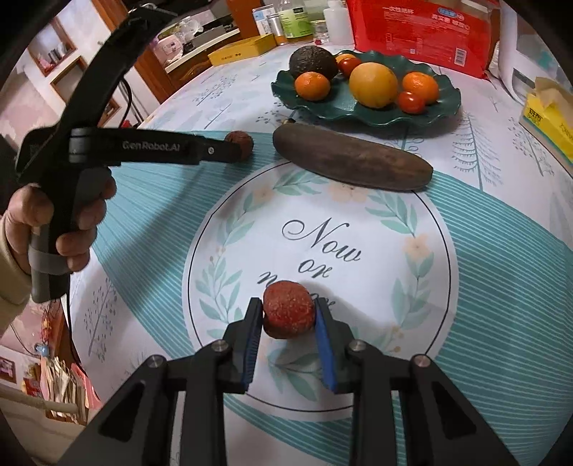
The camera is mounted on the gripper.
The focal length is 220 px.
Operator: distance camera the spot at 219,221
A: 30.5 inches
B: 7.0 inches
C: 14.6 inches
D: 3.3 inches
Robot: B
Operator: Check: the spot at 196,293 nearer than 8 inches to camera?
A: Yes
B: No
Robot: A
Operator: Does the spot at 368,79 or the spot at 171,195 sit farther from the camera?
A: the spot at 171,195
B: the spot at 368,79
Robot: A
Operator: the depth at the spot at 210,76?
A: 9.8 inches
B: 16.2 inches
Robot: B
